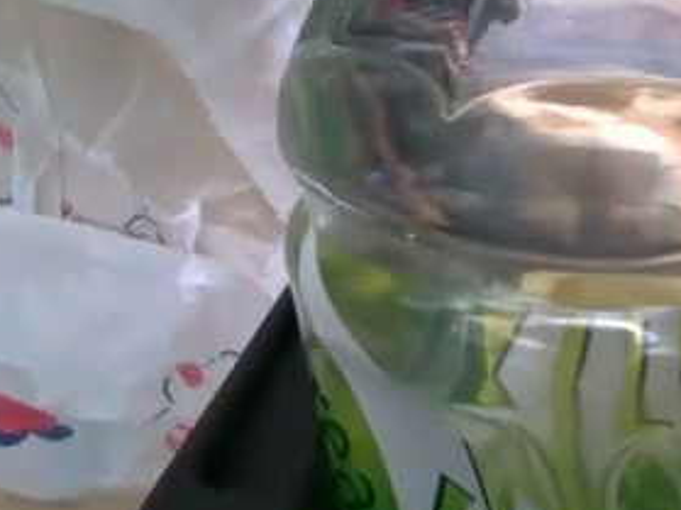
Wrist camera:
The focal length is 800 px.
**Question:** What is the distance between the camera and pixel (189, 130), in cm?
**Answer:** The depth is 46.0 centimetres.

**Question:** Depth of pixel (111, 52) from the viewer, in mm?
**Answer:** That's 436 millimetres.

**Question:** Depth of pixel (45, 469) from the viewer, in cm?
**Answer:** I'd estimate 24.7 centimetres.

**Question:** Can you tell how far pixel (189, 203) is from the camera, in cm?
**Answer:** It's roughly 44.1 centimetres from the lens.

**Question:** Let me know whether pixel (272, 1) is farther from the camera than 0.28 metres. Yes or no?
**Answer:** yes

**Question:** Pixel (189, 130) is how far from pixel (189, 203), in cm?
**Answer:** Approximately 4.5 centimetres.

